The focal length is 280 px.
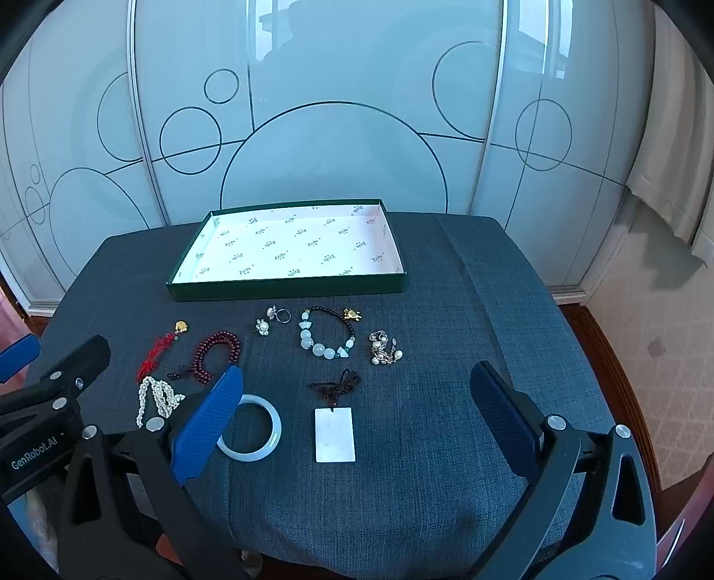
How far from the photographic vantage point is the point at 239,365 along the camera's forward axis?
277mm

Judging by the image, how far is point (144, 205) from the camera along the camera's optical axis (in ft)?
1.608

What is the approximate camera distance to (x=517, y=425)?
0.066 m

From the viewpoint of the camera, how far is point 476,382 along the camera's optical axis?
9.9cm

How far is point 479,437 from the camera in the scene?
22.2 cm

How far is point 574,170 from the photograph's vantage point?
527 millimetres

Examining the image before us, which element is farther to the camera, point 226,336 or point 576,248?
point 576,248

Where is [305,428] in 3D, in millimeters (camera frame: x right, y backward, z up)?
(-48, -232, -132)

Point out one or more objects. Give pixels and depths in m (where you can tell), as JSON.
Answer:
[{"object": "pale jade bangle", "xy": [273, 435]}, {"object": "white rectangular pendant", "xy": [335, 435], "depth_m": 0.226}, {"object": "table", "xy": [446, 491], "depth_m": 0.186}]

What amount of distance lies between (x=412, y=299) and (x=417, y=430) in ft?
0.574

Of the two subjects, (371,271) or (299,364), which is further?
(371,271)

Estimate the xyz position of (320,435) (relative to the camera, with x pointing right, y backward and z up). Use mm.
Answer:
(-33, -225, -135)

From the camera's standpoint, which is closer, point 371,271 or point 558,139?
point 371,271

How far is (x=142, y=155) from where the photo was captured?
0.406m

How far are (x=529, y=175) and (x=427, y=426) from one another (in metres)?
0.638

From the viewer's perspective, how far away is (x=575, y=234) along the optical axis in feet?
2.244

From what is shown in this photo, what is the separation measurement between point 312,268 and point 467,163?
1.289 feet

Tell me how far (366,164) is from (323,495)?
1.734 ft
